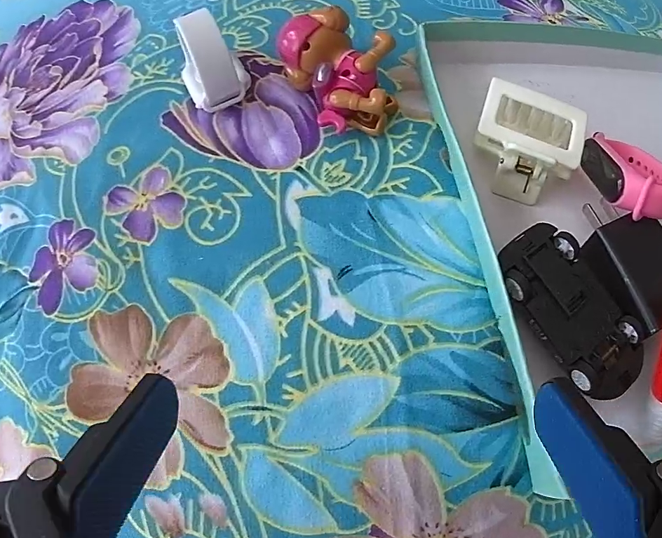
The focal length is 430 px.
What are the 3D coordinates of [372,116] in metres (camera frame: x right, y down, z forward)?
(0.020, -0.077, 0.206)

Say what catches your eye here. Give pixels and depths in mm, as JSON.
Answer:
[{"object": "puppy", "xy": [339, 74], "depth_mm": 199}]

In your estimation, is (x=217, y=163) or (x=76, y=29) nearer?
(x=217, y=163)

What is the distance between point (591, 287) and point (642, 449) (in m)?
0.078

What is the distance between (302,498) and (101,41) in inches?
12.41

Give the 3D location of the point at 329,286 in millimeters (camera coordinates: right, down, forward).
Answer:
(0, 7, 177)

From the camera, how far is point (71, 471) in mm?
66

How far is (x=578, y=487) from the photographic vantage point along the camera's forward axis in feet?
0.254

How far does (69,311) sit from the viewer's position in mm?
174

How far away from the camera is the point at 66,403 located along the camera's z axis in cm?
15.7

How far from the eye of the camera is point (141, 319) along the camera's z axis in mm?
173

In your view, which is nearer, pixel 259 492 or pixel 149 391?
pixel 149 391

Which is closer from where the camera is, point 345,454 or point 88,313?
point 345,454

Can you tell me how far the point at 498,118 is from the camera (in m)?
0.179

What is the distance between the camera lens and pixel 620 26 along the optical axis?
247 mm

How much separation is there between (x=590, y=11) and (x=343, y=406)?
0.339 metres

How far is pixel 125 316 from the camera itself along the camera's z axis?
0.173 meters

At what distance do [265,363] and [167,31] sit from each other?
231 millimetres
